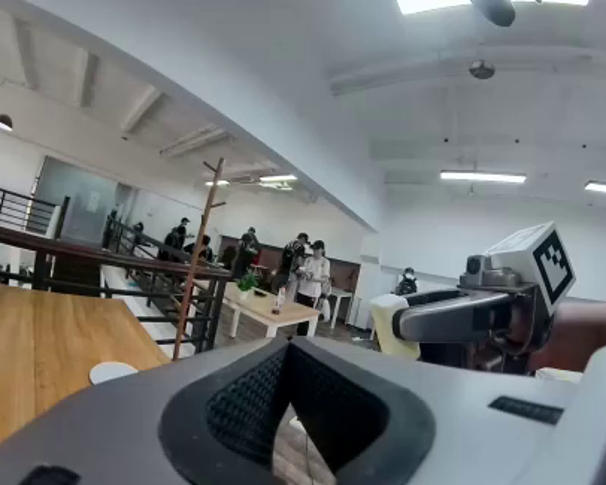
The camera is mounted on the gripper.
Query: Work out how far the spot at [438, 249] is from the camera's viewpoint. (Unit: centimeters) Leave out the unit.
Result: 373.5
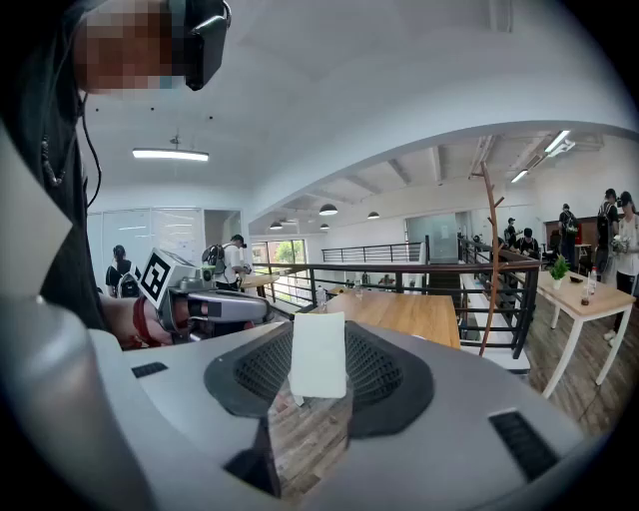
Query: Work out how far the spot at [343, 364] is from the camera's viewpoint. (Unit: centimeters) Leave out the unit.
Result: 9.6
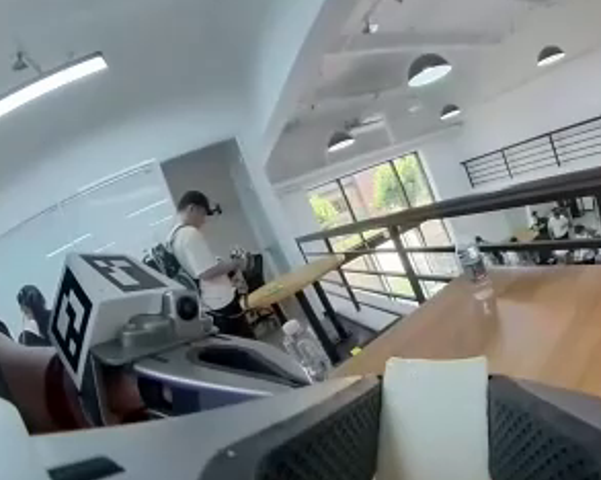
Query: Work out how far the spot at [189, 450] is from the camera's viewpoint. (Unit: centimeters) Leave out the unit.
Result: 7.0
